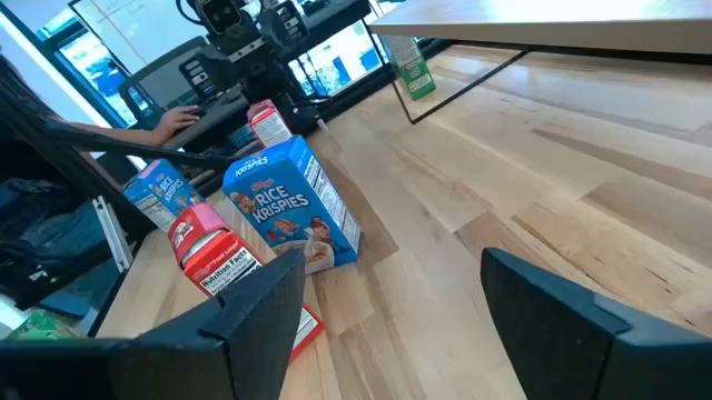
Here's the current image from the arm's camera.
Q: Does the blue box at (278, 187) come in narrower than 4 centimeters? (Y/N)
A: N
Q: From the camera's view, compared with the blue box at (278, 187), is the green cereal box at (404, 53) right or left?
A: right
Q: Suppose the blue box at (278, 187) doesn't move. Would the green cereal box at (404, 53) have to travel farther from the camera or closer to the camera to reach it?
A: closer
Q: In the camera image, is the green cereal box at (404, 53) up or down from the blue box at (278, 187)?
A: up
